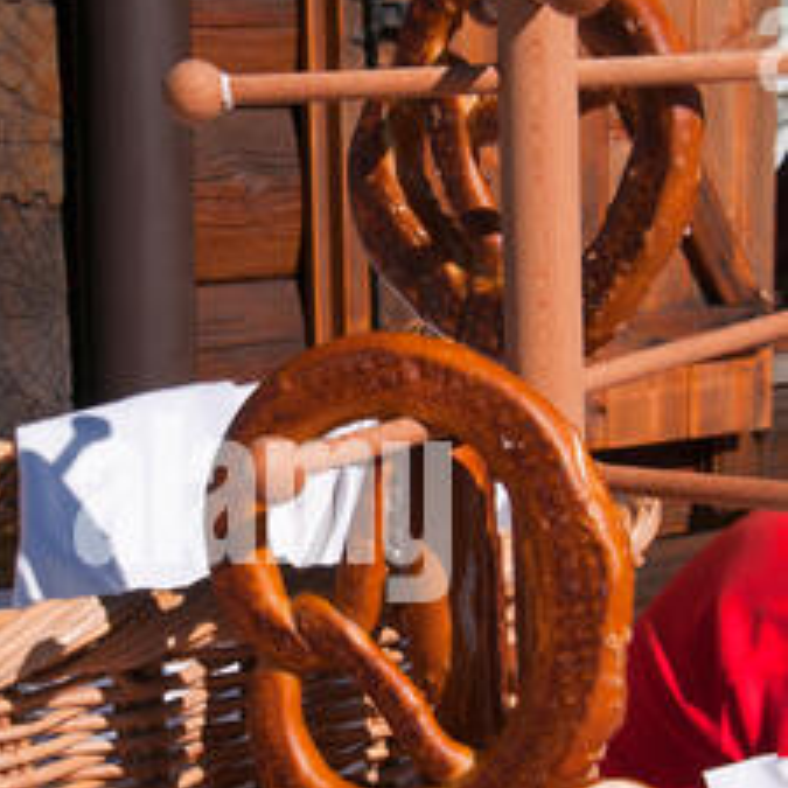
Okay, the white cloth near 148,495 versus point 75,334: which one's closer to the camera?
the white cloth near 148,495
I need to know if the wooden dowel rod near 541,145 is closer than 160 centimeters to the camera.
yes
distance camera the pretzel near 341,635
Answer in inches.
46.2 inches
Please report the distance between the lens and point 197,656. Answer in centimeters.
129.3 centimeters
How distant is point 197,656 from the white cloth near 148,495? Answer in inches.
14.0 inches
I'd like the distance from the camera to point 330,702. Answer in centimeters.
134.7 centimeters
